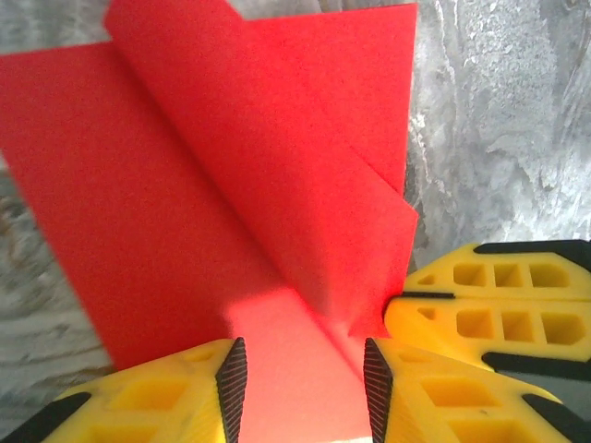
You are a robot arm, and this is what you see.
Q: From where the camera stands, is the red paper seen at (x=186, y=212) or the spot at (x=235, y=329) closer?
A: The red paper seen at (x=186, y=212).
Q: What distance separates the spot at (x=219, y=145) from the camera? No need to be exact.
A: 0.07 m.
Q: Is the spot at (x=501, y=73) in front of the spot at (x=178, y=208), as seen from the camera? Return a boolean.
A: False
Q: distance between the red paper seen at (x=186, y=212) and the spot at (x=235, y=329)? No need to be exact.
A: 0.04 m.
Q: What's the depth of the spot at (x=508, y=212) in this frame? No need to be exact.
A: 0.20 m.
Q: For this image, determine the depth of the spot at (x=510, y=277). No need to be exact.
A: 0.13 m.
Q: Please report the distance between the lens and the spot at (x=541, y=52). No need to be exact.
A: 0.16 m.
